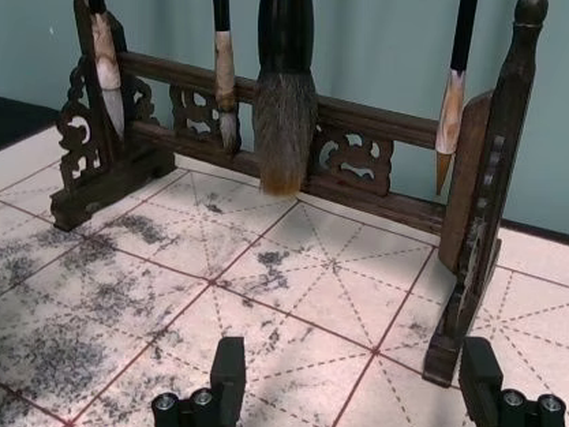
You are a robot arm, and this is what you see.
Q: Quick one: depth of the spot at column 164, row 146, in cm? Reply in plain English.
A: I'd estimate 33.8 cm.
Q: Which is closer: the spot at column 7, row 396, the spot at column 33, row 197? Reply in plain English.
A: Looks like the spot at column 7, row 396.
Q: The spot at column 377, row 3 to the spot at column 250, row 401, how far, in cm? Reply in plain English.
A: Looks like 25.2 cm.
Q: how far away is the spot at column 44, row 404 from the spot at column 536, row 287
Answer in cm. Reply in plain English.
A: ~25.8 cm
